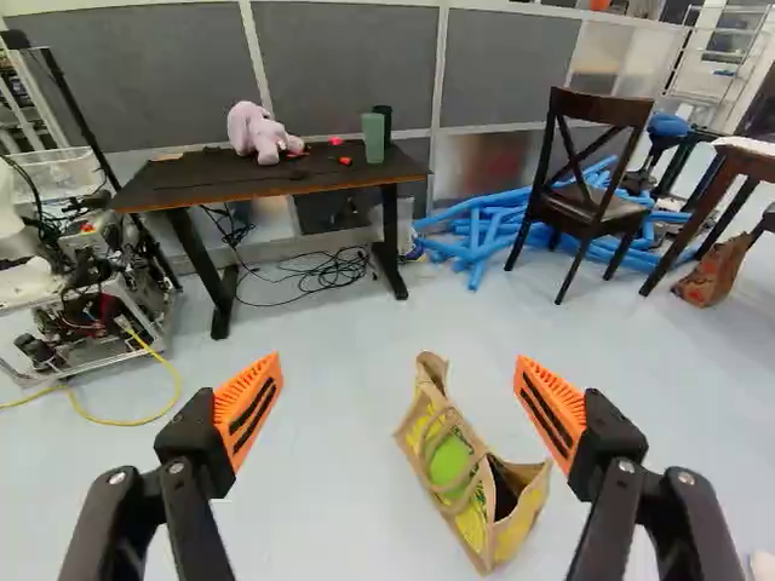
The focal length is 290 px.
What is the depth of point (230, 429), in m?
0.124
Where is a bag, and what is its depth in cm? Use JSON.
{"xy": [491, 499], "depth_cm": 59.3}
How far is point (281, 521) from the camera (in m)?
0.820
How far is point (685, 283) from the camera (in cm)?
155.7
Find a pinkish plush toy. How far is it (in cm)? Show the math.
Position in the image: (254, 132)
Opposite edges: (229, 112), (279, 155)
Size in the image = sqrt((279 - 229)**2 + (155 - 112)**2) = 66 px
True size ~ 25.9 cm
Depth = focal length * true size / size in the image = 290 * 25.9 / 66 = 113.8 cm
